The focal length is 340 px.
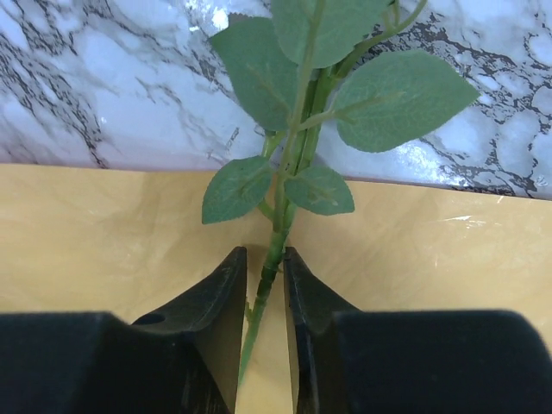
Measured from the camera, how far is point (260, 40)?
10.5 cm

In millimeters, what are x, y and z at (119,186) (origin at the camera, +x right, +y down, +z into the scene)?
(-61, -8, 129)

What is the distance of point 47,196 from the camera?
5.11 inches

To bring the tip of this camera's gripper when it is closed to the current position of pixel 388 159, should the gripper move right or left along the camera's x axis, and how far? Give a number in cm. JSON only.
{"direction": "right", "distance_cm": 5.0}

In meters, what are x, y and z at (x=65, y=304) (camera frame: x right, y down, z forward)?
(-0.095, 0.043, 0.150)

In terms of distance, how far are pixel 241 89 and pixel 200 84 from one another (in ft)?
0.099

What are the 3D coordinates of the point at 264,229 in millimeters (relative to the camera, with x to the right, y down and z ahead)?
(-6, 9, 141)

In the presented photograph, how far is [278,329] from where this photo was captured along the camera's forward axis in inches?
6.23

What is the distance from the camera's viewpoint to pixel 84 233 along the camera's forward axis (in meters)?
0.136

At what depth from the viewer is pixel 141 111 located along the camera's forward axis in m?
0.138

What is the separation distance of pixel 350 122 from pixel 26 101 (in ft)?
0.441

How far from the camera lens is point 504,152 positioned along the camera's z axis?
0.131 m

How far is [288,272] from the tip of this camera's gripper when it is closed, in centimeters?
3.8

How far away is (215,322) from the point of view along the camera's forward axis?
0.079 m

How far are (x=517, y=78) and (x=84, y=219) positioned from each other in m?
0.173

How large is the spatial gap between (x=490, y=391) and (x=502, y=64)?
132 millimetres

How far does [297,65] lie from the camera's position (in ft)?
0.342

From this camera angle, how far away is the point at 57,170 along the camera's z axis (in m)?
0.126

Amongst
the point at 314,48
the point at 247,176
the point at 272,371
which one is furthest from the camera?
the point at 272,371

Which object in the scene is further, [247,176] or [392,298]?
[392,298]

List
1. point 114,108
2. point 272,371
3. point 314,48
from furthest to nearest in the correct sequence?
point 272,371 → point 114,108 → point 314,48

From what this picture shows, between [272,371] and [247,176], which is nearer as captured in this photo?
[247,176]

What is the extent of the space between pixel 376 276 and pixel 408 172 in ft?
0.150

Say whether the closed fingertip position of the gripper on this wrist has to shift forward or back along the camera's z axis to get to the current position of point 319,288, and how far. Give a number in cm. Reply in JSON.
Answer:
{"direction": "back", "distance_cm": 5.5}

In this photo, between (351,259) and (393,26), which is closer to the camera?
(393,26)

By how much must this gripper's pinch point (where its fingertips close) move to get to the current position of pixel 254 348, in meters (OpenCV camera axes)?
(-0.006, 0.048, 0.015)

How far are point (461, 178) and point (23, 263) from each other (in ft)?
0.611
